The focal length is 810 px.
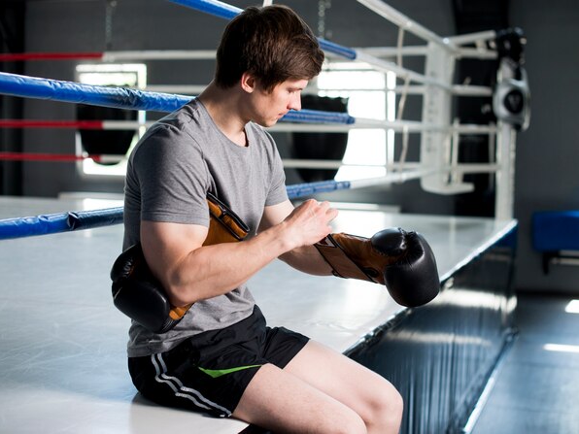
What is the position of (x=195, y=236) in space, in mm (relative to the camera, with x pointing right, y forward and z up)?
(-123, 1068, -26)

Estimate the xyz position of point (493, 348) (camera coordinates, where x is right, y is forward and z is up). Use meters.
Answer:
(0.86, 3.41, -0.55)

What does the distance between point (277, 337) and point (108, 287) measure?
888 mm

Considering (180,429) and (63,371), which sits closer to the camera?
(180,429)

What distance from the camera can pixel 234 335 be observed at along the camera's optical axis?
1201 mm

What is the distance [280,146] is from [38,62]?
2.57 m

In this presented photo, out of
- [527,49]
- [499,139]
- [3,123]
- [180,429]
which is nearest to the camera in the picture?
[180,429]

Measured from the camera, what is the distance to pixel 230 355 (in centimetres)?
115

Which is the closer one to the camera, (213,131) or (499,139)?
(213,131)

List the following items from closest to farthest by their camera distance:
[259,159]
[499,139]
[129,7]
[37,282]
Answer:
[259,159] → [37,282] → [499,139] → [129,7]

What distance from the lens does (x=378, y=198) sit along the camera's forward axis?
256 inches

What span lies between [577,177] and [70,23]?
15.3ft

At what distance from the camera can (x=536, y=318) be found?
4708 millimetres

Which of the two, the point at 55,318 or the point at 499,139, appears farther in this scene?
the point at 499,139

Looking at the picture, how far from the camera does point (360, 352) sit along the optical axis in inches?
60.7

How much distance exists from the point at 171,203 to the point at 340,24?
18.8 ft

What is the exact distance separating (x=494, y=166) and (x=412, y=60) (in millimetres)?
2452

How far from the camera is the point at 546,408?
2831mm

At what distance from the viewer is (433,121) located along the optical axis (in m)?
4.03

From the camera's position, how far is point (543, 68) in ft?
19.6

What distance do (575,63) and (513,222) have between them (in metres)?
2.33

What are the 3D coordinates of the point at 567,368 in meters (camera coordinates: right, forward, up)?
(1.16, 3.40, -0.63)

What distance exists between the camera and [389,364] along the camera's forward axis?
174cm
